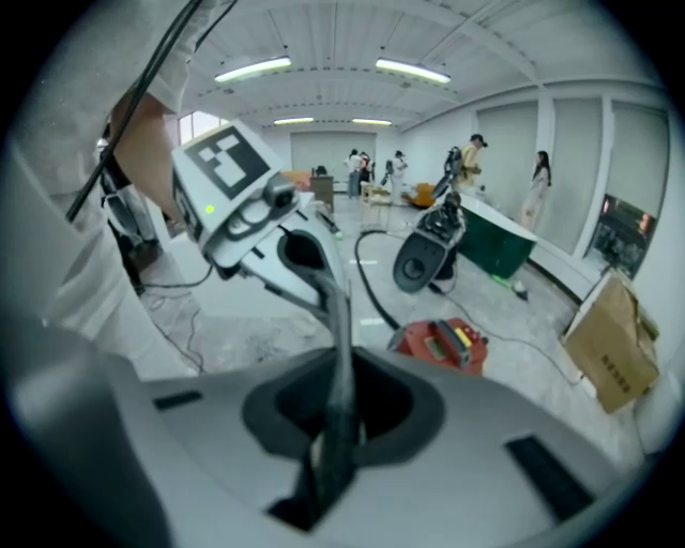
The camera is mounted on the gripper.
Operator: Order the spot at pixel (x=381, y=270) and the spot at pixel (x=473, y=368) by distance to the camera: which is closest? Answer in a sentence.
Robot: The spot at pixel (x=473, y=368) is closest.
Operator: From the camera, how far is the spot at pixel (x=422, y=347)? Tell me briefly.
Robot: Somewhere near 35.6 centimeters.
Operator: How far into the scene is the spot at pixel (x=311, y=278), counting from the camera? Answer in a sentence.
Robot: The depth is 15.8 centimeters.
Operator: How far does the spot at pixel (x=350, y=133) lie from the point of view of this shot? Answer in a sentence.
Robot: The depth is 543.1 centimeters.
Operator: Answer this for the image: the spot at pixel (x=483, y=262) closer to the camera than the spot at pixel (x=241, y=181)? Yes or no?
Robot: No.
